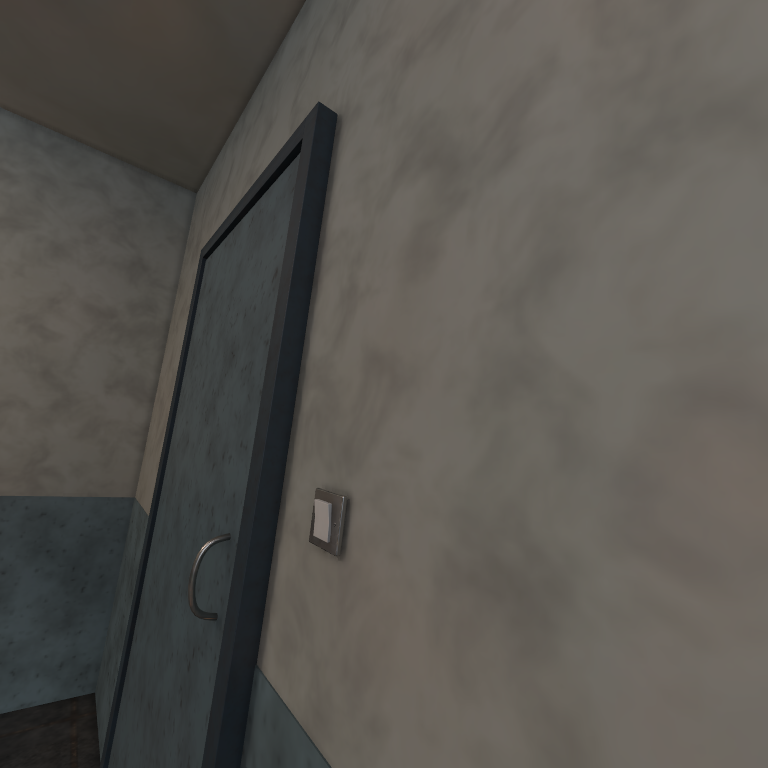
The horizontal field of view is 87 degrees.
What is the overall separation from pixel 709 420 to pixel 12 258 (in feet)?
8.690

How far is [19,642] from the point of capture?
6.059ft

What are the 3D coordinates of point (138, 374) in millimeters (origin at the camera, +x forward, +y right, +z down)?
(2197, -1345, -52)

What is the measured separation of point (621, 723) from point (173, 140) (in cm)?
256.1

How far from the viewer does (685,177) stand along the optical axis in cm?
31.7

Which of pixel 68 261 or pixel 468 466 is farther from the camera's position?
pixel 68 261

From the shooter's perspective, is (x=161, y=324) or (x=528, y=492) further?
(x=161, y=324)

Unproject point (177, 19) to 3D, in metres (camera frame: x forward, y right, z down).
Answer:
(1.401, -0.722, -1.274)

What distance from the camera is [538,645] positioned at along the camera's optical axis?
34.0 centimetres

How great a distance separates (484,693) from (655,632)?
0.572 ft

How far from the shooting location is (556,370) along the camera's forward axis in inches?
14.69

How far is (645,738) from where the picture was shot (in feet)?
0.894

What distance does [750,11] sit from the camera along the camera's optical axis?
303 millimetres

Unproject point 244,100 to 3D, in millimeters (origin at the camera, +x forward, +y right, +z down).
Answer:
(1712, -595, -1210)

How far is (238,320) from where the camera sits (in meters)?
1.104

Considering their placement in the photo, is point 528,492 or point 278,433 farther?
point 278,433

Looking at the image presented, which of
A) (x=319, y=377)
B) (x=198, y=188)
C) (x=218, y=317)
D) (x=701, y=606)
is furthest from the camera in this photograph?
(x=198, y=188)

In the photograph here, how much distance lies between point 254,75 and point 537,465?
1.893 metres

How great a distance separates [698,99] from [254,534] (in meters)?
0.817

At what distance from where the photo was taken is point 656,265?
32.2cm

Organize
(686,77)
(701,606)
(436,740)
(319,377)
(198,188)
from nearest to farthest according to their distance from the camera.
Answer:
1. (701,606)
2. (686,77)
3. (436,740)
4. (319,377)
5. (198,188)

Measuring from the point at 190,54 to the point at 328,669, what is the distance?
2027 mm

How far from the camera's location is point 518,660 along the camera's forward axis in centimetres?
35.1
